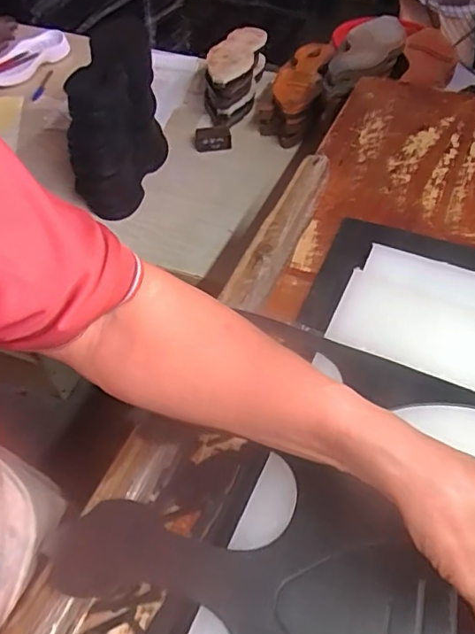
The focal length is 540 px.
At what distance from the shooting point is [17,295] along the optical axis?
0.963 feet

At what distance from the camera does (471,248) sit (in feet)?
1.898

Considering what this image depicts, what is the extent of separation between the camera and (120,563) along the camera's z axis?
1.291ft

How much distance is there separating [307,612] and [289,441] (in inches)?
4.26

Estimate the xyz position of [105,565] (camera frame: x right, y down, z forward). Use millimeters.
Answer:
(-85, 159, 394)

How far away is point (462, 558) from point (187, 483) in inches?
9.12

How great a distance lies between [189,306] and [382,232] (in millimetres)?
318

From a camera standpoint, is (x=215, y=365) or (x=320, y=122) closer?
(x=215, y=365)

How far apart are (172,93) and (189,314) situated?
3.379 feet

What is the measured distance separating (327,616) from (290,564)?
36 mm

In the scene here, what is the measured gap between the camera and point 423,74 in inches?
39.36

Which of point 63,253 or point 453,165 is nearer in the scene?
point 63,253

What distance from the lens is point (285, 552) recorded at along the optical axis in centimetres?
38.4

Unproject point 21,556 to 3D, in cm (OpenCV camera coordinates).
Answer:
(-15.2, 16.7, 43.5)

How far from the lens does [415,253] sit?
0.563 m

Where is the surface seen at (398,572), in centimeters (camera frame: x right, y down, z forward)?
(10.6, 16.3, 36.9)

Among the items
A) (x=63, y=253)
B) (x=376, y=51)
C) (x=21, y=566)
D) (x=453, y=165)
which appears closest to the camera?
(x=63, y=253)

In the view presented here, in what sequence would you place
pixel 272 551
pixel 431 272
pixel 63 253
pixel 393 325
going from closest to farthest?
pixel 63 253 → pixel 272 551 → pixel 393 325 → pixel 431 272

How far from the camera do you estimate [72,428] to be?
1.516m

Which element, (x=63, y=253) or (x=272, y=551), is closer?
(x=63, y=253)

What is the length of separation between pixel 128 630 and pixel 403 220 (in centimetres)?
47.7

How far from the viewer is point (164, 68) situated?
1254mm

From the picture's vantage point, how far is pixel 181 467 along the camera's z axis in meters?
0.471
